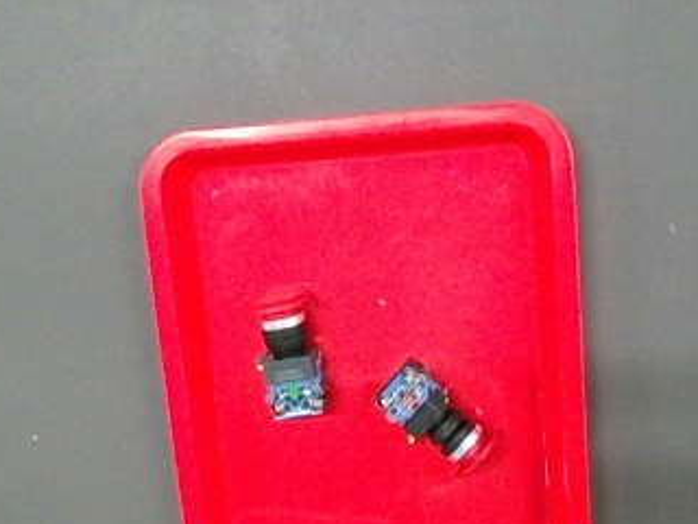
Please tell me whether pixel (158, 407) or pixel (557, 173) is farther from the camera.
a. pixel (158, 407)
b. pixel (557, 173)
a. pixel (158, 407)

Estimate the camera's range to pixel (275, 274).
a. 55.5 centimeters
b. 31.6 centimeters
a. 55.5 centimeters

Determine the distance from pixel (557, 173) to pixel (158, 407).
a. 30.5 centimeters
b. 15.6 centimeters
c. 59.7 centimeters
a. 30.5 centimeters

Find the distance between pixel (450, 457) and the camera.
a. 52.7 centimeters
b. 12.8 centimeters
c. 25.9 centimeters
a. 52.7 centimeters

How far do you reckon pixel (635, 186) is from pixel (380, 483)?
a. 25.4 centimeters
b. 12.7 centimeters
a. 25.4 centimeters

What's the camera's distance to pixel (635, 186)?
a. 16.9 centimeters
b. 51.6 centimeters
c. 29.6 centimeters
b. 51.6 centimeters

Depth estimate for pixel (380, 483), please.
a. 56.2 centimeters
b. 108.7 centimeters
a. 56.2 centimeters

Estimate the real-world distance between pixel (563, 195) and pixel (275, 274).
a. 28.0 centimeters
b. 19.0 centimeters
b. 19.0 centimeters

